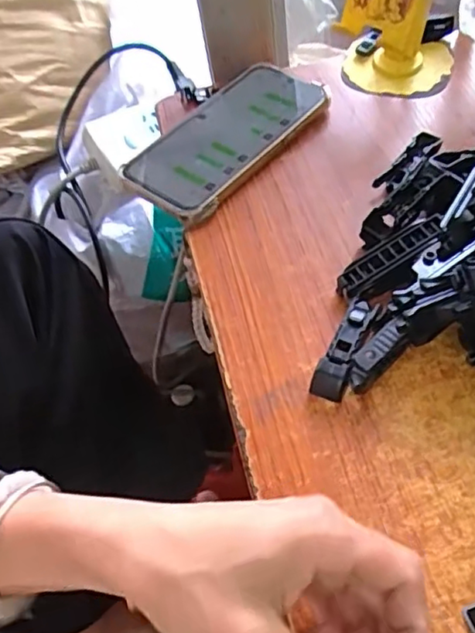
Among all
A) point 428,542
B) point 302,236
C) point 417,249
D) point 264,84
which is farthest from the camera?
point 264,84

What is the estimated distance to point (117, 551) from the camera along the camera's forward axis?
23.5 cm

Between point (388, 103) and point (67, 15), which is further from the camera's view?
point (67, 15)

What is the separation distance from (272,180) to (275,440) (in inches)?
8.13

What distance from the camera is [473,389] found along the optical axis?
32.8 cm

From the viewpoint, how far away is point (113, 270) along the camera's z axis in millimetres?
629

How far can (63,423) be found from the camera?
0.390 m

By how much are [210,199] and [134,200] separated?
216mm

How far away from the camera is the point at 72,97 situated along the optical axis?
64.9 cm

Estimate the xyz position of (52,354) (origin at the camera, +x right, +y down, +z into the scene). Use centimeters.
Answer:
(-11.0, 2.2, 38.0)

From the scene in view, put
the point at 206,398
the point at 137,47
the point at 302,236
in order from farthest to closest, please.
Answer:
1. the point at 206,398
2. the point at 137,47
3. the point at 302,236

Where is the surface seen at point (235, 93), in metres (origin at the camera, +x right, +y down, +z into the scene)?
(-0.001, -0.182, 0.488)

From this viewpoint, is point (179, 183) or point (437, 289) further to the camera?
point (179, 183)

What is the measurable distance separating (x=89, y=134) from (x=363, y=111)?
284 mm

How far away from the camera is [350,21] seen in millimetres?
461

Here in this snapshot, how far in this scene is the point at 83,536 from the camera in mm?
244

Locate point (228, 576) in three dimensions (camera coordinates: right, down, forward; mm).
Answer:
(-2, 89, 218)

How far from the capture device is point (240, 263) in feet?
1.329

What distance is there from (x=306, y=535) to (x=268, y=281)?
0.199m

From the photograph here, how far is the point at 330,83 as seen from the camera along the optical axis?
0.497m

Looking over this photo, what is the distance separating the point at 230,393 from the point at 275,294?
0.245 feet

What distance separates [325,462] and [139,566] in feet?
0.389

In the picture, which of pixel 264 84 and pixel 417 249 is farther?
pixel 264 84
